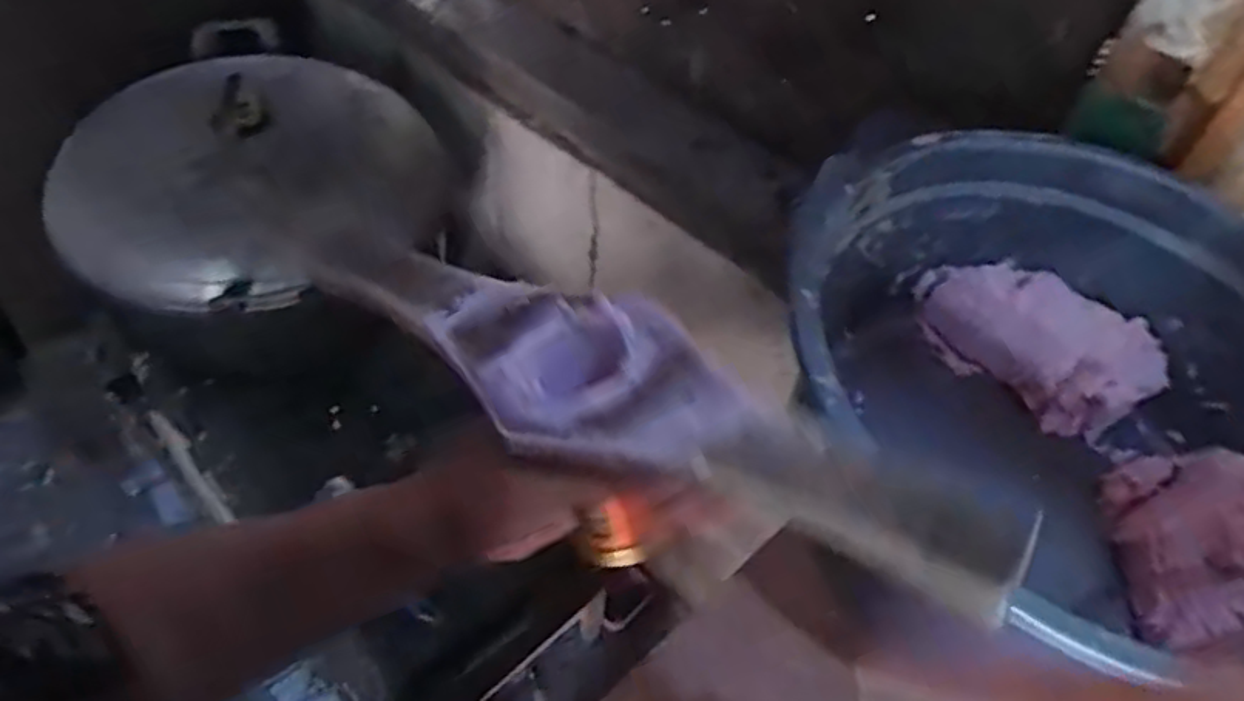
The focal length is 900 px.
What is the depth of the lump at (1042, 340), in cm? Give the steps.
Opposite edges: (920, 278), (1155, 395)
Physical size: about 21.6 cm
Size in the image = sqrt((1155 - 920)^2 + (395 - 278)^2) = 263 px
Distance from the camera = focal length * physical size / size in the image = 900 * 21.6 / 263 = 73.9 cm
